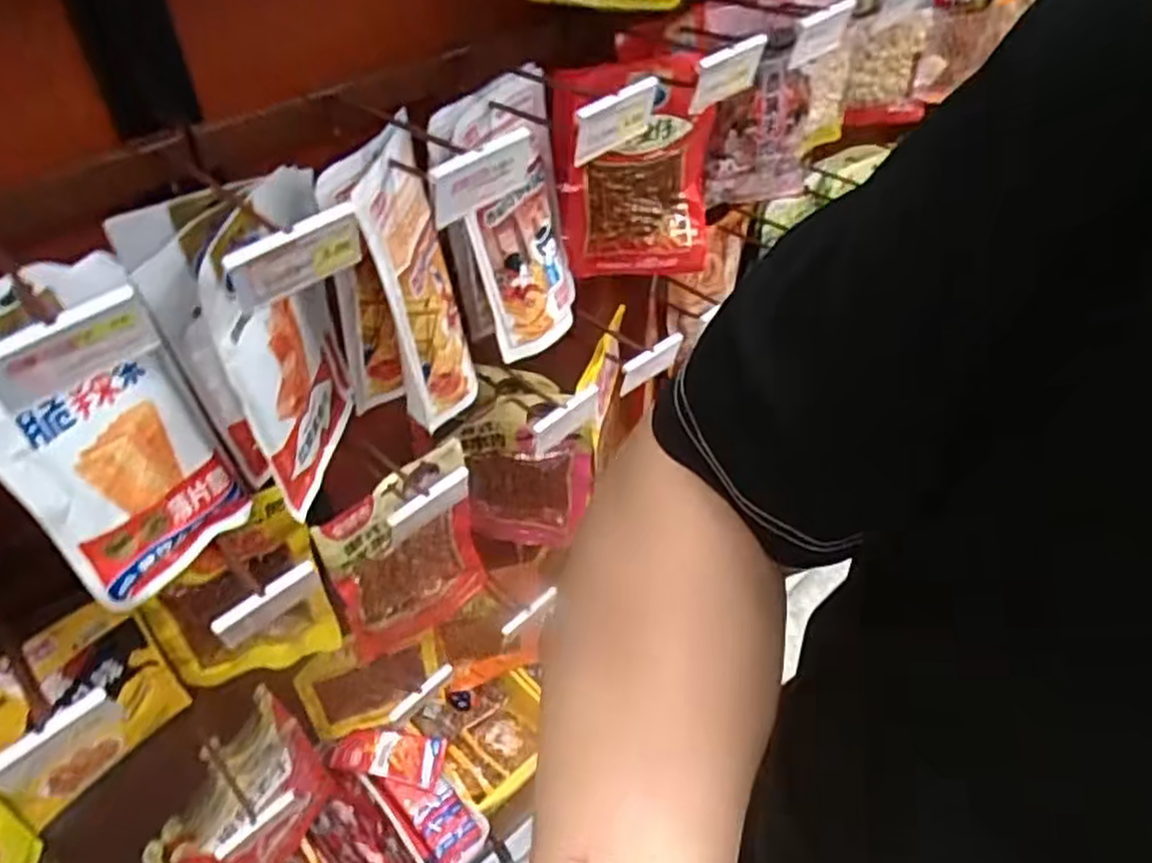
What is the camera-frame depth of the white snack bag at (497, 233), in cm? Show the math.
Opposite edges: (483, 87), (523, 359)
Actual span parallel to the image plane ≈ 26.4 cm
Apparent span = √((523 - 483)² + (359 - 87)²) = 275 px
Focal length ≈ 790 px
Distance from the camera = focal length · actual span / apparent span = 790 · 26.4 / 275 = 75.8 cm
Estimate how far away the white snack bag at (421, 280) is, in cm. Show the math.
Opposite edges: (376, 156), (452, 420)
Actual span parallel to the image plane ≈ 23.7 cm
Apparent span = √((452 - 376)² + (420 - 156)²) = 275 px
Distance from the camera = focal length · actual span / apparent span = 790 · 23.7 / 275 = 68.1 cm
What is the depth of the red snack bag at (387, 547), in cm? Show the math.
Opposite edges: (320, 560), (466, 469)
Actual span parallel to the image plane ≈ 18.5 cm
Apparent span = √((466 - 320)² + (560 - 469)²) = 172 px
Distance from the camera = focal length · actual span / apparent span = 790 · 18.5 / 172 = 85.0 cm
